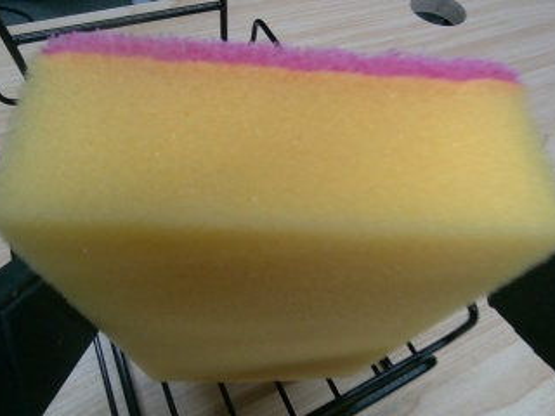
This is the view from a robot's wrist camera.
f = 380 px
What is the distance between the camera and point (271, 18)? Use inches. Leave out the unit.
12
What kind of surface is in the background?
It is a light wood-grain surface, like a tabletop.
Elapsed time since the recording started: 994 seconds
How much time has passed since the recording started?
994 seconds have passed since the recording started.
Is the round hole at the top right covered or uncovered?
The round hole looks uncovered.
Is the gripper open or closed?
The gripper looks open, with its dark fingers well apart on either side.
